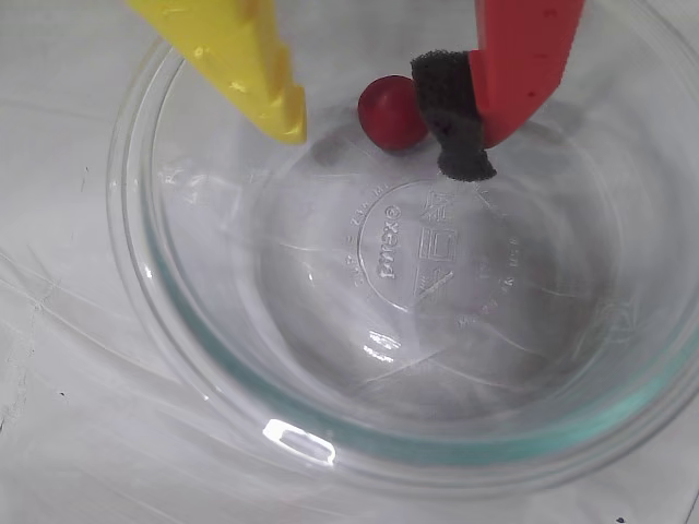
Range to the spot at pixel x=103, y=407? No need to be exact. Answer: 118 mm
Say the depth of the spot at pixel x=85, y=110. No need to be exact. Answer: 128 mm
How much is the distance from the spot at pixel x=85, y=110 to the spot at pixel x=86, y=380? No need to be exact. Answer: 127 mm
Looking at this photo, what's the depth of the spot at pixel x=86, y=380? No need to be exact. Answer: 120 mm
